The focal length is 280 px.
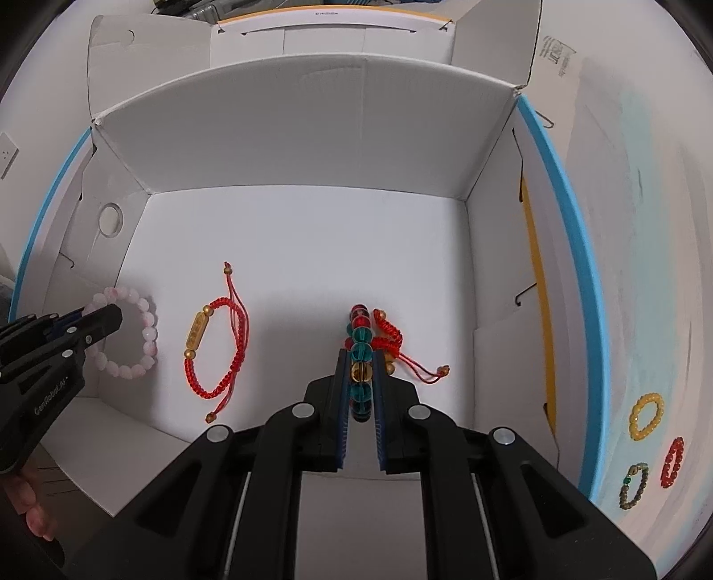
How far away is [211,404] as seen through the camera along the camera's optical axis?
160mm

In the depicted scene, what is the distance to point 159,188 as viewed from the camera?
211mm

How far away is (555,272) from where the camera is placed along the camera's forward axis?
0.314 ft

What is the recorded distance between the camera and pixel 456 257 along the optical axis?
0.661 ft

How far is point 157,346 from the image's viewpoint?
170mm

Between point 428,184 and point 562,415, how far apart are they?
188mm

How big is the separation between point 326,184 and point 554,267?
183 mm

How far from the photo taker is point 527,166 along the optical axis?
0.116 m

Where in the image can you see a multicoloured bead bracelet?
(360, 333)

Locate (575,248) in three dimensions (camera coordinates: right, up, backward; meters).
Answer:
(0.082, 0.016, -0.082)

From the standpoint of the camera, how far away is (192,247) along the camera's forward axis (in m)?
0.198

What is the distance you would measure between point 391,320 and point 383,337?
1.3cm

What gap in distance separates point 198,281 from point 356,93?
0.580 feet

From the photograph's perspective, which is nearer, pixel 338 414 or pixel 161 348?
pixel 338 414

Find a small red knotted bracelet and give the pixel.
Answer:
(392, 338)

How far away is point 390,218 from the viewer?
0.210m

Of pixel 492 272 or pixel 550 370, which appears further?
pixel 492 272

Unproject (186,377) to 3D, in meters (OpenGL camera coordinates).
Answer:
(-0.131, -0.064, -0.165)

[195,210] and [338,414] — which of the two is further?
[195,210]

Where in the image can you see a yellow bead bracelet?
(645, 415)
